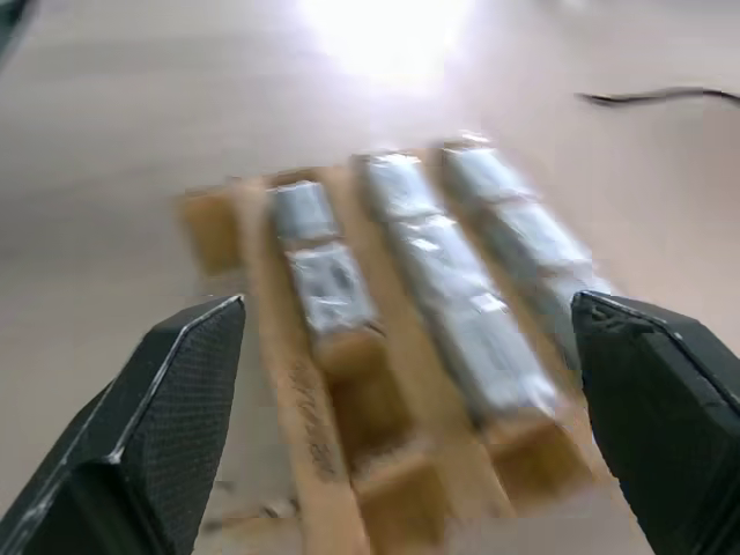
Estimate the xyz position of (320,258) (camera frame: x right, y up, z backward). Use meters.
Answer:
(-0.018, 0.008, -0.191)

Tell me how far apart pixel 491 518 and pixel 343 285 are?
0.096 m

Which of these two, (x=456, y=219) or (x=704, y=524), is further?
(x=456, y=219)

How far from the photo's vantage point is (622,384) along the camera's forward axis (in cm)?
7.9

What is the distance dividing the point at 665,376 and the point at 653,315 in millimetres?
13

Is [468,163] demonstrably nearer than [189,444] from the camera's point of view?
No

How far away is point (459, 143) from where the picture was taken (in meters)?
0.248

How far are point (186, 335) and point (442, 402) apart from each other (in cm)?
10.8

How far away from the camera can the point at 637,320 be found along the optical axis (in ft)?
0.253

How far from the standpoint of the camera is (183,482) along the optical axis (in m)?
0.068

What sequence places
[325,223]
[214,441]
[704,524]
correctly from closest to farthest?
[704,524]
[214,441]
[325,223]

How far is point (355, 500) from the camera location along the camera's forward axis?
5.48 inches

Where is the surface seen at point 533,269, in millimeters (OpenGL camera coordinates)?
(73, 3, -196)

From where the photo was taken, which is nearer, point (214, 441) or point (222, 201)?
point (214, 441)

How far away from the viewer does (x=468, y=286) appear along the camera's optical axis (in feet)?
0.611

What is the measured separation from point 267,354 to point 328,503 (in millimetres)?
58

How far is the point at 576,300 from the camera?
99mm

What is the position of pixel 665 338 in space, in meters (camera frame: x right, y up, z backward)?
(0.048, -0.010, -0.071)

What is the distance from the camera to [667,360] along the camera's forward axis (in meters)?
0.068

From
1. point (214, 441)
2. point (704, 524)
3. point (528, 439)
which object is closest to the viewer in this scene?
point (704, 524)

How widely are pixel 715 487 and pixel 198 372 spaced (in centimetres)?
7.6

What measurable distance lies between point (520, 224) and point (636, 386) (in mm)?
146

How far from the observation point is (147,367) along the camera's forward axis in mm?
66
